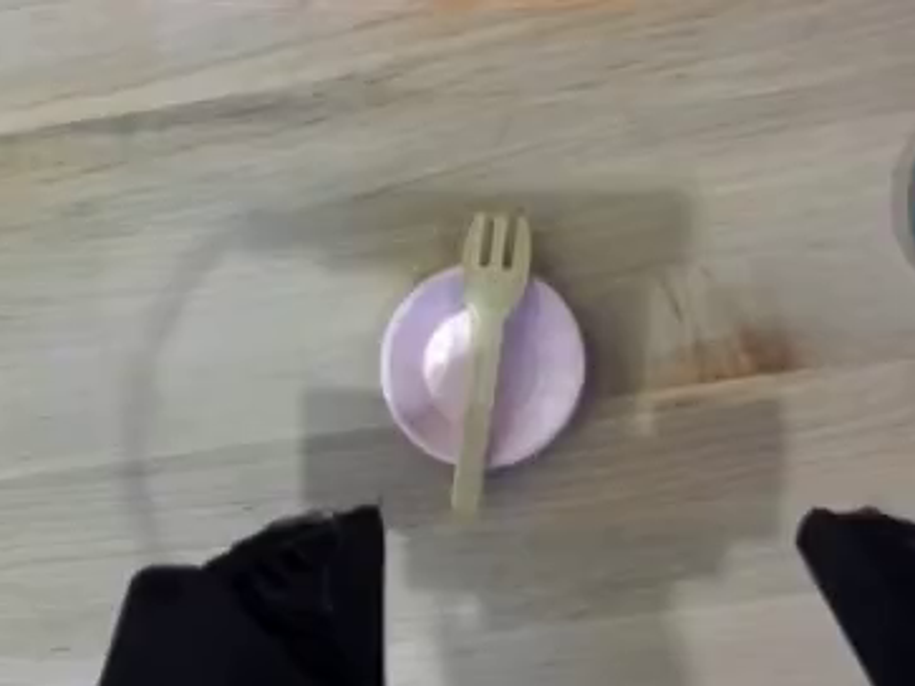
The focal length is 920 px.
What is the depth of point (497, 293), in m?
0.347
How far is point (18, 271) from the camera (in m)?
0.376
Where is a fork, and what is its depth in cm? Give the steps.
Pixel: (497, 253)
Edge pixels: (488, 461), (498, 214)
Apparent size = √((498 − 488)² + (461 − 214)²) = 247 px
True size ≈ 9.5 cm
Distance = focal length × true size ÷ apparent size = 920 × 9.5 ÷ 247 = 35.4 cm
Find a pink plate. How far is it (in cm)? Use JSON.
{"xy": [424, 341], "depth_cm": 36.3}
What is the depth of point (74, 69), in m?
0.363
